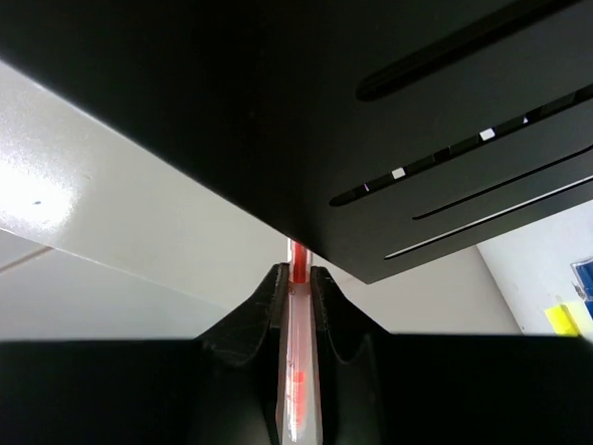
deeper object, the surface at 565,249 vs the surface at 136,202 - The surface at 136,202
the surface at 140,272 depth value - 67.1 cm
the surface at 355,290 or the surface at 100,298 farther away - The surface at 355,290
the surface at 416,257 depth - 15.4 cm
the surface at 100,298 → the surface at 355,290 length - 54.2 cm
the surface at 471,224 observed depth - 13.8 cm
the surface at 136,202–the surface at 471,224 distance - 46.7 cm
